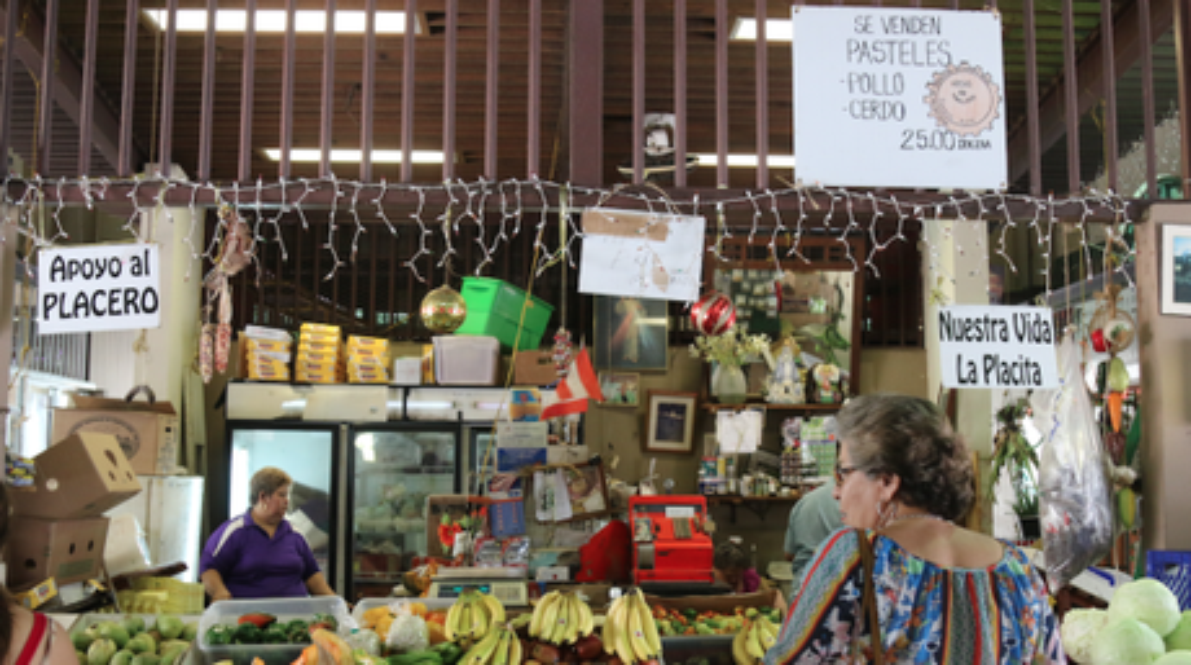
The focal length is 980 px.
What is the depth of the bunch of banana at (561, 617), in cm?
336.5
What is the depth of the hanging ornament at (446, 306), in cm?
488.3
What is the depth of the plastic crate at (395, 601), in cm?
377.9
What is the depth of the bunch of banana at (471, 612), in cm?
340.4
